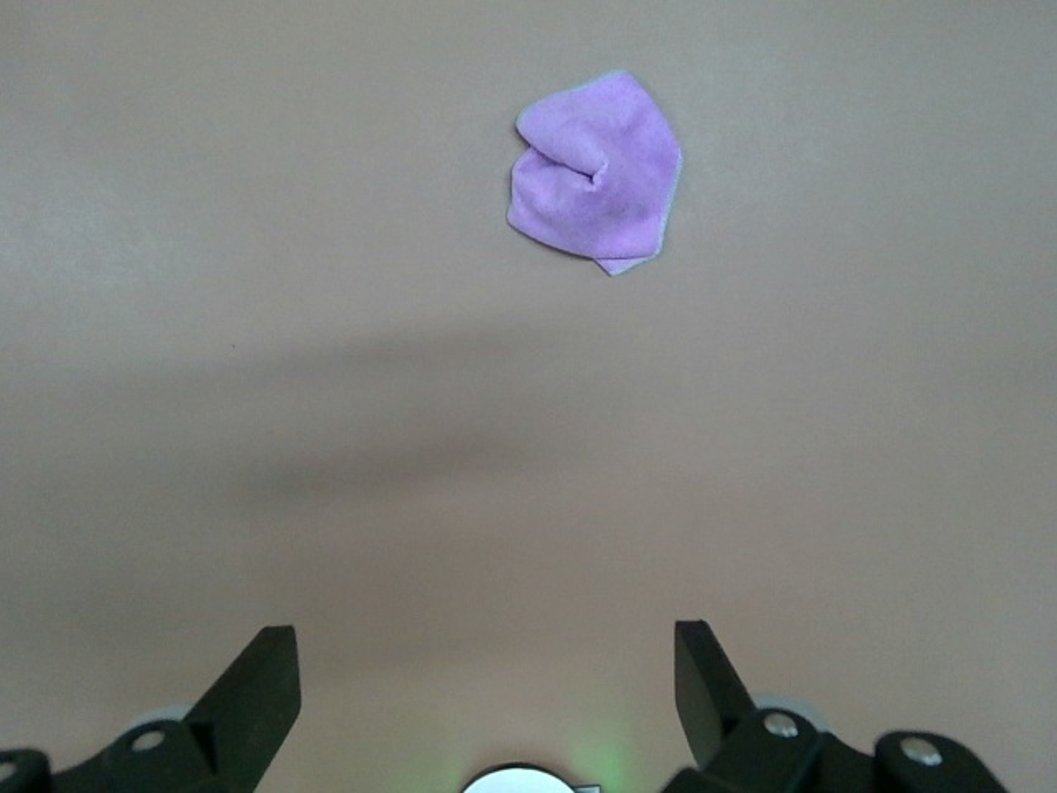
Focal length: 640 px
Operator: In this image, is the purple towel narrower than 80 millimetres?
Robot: no
